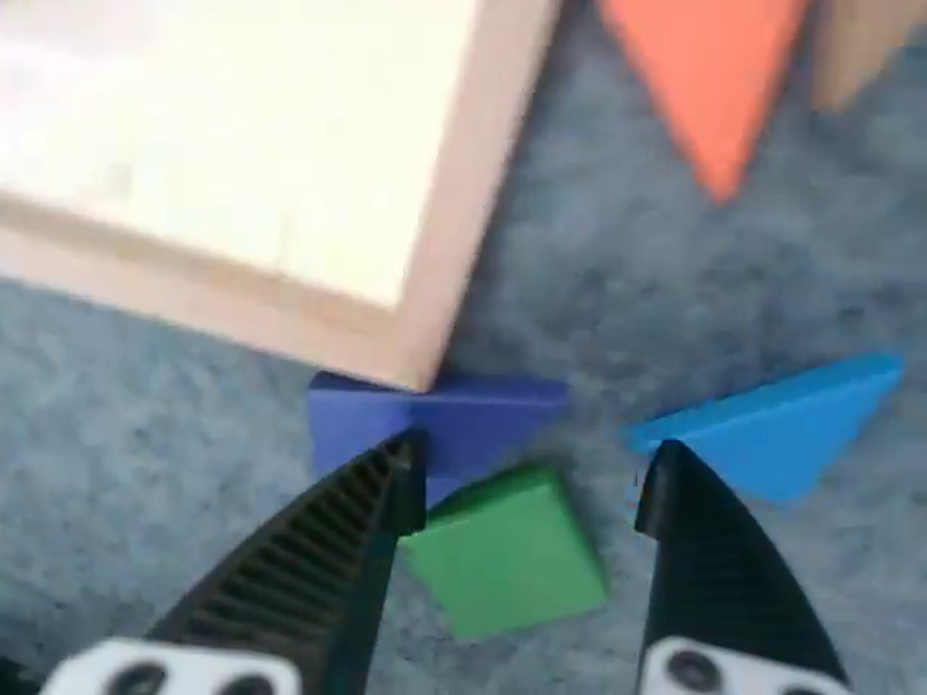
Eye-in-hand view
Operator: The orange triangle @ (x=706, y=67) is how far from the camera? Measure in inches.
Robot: About 3.6 in
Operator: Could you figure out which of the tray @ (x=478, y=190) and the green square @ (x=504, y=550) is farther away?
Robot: The green square
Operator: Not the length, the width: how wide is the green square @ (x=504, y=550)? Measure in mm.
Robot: About 36 mm
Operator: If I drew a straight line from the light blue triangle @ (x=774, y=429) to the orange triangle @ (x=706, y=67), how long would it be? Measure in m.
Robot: About 0.066 m
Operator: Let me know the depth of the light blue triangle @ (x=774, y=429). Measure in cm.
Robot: About 12.1 cm
